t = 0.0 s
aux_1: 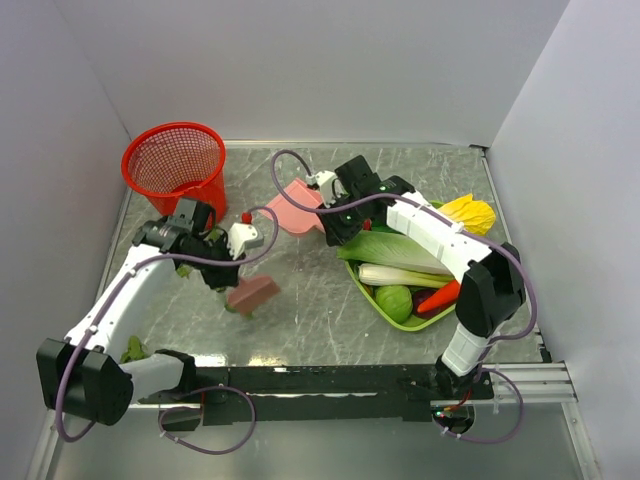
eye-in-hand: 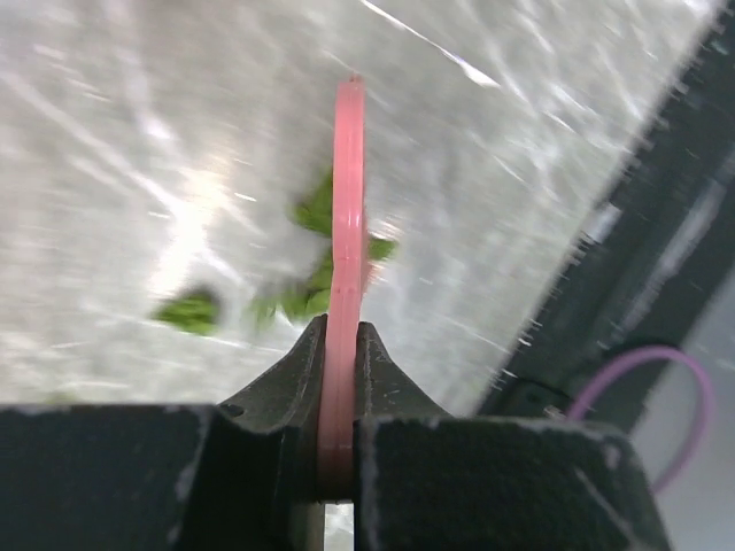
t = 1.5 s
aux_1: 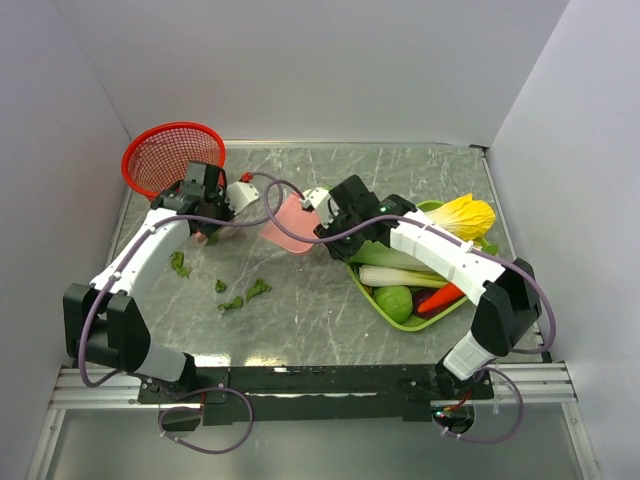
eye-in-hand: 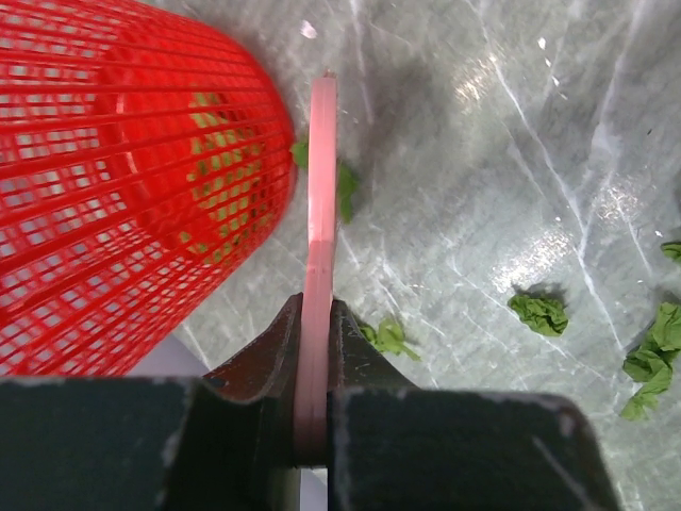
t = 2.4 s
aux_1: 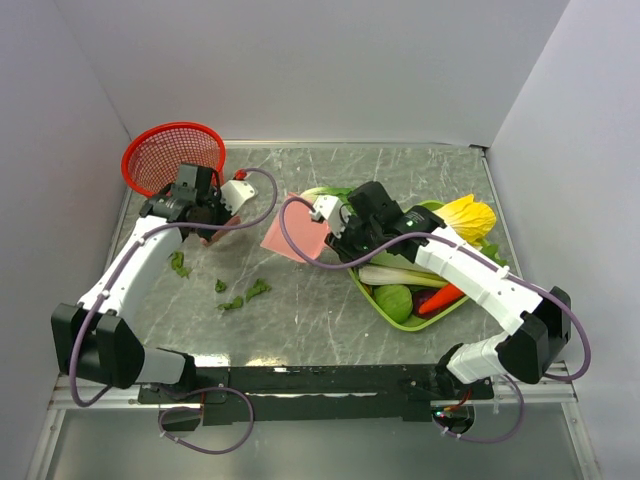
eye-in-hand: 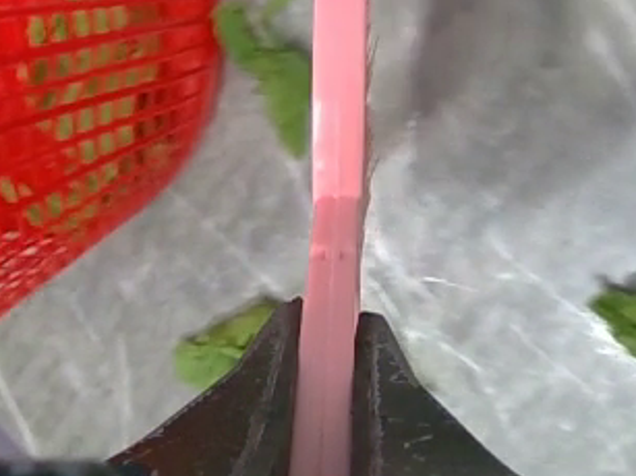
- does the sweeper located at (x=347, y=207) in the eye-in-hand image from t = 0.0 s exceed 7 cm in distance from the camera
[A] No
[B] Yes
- B
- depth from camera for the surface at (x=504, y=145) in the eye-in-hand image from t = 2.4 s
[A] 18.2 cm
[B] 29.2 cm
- B
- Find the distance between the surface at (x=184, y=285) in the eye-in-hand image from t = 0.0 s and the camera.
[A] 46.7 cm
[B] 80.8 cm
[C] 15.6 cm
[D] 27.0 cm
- D
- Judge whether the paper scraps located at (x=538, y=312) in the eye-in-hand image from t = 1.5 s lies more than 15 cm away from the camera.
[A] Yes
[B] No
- A
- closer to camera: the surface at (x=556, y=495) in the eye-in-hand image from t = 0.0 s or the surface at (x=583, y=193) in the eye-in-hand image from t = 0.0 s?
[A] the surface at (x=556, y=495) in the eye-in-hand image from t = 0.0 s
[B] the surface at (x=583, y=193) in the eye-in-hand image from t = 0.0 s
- A
